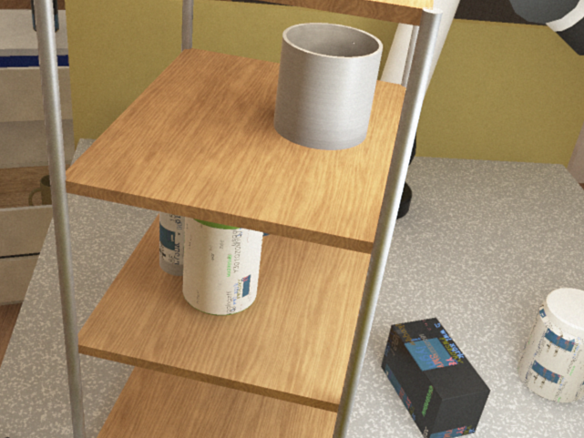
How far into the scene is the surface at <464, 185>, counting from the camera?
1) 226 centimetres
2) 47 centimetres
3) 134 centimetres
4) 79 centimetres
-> 3) 134 centimetres
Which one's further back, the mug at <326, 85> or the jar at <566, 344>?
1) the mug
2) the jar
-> 2) the jar
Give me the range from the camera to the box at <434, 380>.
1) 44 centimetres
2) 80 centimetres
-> 2) 80 centimetres
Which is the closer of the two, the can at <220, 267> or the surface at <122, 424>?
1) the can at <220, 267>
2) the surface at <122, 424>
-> 1) the can at <220, 267>
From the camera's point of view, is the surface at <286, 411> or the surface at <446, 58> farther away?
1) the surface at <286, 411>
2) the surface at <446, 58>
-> 2) the surface at <446, 58>
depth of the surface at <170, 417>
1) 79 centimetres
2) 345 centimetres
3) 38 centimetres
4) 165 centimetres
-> 1) 79 centimetres
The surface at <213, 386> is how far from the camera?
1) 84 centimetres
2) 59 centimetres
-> 1) 84 centimetres
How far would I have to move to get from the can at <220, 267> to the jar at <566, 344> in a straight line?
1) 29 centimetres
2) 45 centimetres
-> 2) 45 centimetres
